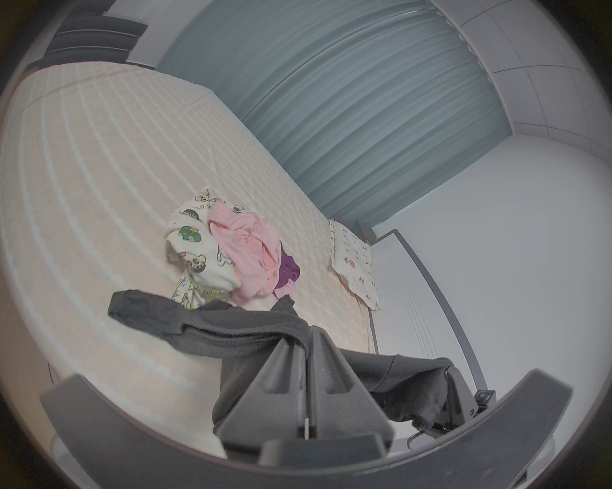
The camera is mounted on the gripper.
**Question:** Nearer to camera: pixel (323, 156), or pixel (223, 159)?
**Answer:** pixel (223, 159)

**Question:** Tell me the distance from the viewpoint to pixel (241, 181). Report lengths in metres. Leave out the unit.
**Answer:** 0.632

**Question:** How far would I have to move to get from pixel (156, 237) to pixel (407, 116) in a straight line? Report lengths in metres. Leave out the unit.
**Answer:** 1.883

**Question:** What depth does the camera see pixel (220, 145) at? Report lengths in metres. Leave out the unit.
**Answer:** 0.638

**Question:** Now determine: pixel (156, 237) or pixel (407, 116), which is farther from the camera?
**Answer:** pixel (407, 116)

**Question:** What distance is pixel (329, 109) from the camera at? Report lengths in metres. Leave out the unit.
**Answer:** 1.203

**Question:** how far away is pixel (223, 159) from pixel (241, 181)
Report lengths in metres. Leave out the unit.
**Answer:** 0.127

